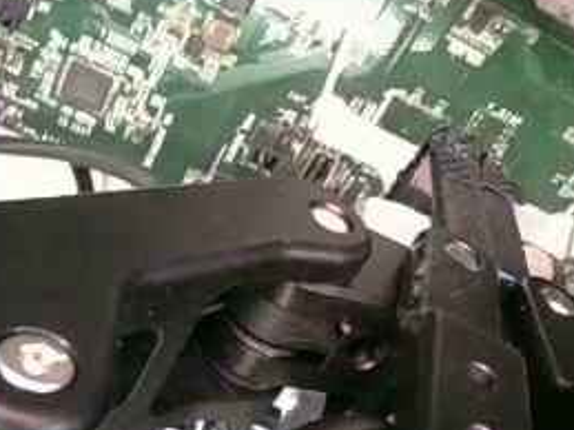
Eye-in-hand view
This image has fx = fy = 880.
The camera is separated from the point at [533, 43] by 204 mm.
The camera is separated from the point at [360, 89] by 216 mm.
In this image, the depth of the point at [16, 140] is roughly 228 mm.
